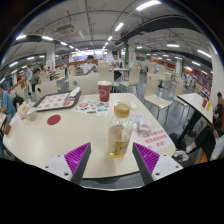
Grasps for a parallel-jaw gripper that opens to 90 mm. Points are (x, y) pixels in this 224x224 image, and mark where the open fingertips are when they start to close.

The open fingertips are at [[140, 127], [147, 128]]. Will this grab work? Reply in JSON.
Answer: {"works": false, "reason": "too_narrow"}

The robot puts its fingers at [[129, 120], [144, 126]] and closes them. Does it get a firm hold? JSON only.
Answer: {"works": false, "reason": "finger_hits_object"}

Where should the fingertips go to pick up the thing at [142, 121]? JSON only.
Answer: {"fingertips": [[135, 126], [152, 128]]}

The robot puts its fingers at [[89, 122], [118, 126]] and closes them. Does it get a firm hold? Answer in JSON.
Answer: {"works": false, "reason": "misses"}

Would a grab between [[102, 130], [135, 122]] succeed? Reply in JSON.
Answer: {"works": false, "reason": "slips"}

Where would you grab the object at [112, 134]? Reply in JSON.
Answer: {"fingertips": [[107, 118], [135, 122]]}

